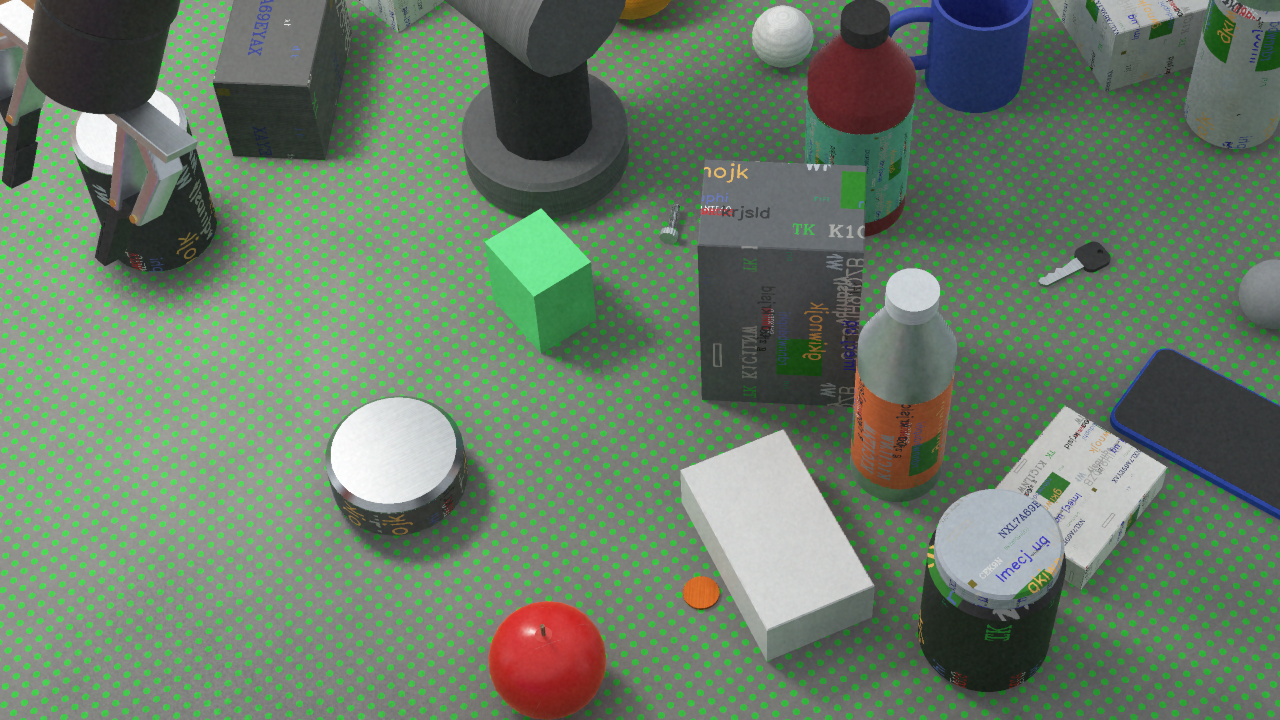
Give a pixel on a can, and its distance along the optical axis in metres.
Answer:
[396, 465], 1.408 metres

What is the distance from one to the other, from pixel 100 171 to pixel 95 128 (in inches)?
1.31

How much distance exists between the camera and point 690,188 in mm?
1568

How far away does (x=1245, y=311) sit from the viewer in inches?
57.89

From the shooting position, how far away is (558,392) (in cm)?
147.6

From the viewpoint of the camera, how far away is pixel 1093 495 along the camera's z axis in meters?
1.389

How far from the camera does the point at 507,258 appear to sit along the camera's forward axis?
1461 millimetres

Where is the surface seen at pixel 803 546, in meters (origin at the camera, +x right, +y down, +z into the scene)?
(0.096, 0.110, 1.360)

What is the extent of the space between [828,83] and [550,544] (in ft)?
1.094

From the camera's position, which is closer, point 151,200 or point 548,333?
point 151,200

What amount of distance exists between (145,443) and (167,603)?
119 mm

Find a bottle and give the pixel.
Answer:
(903, 391)

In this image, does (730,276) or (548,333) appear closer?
(730,276)

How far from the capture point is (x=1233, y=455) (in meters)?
1.421

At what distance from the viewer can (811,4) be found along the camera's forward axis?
1660mm

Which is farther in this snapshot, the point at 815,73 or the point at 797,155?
the point at 797,155

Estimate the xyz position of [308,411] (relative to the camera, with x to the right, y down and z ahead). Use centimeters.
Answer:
(-21.1, 3.3, 147.5)

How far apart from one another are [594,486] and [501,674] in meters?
0.167

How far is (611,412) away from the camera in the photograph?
1466 mm
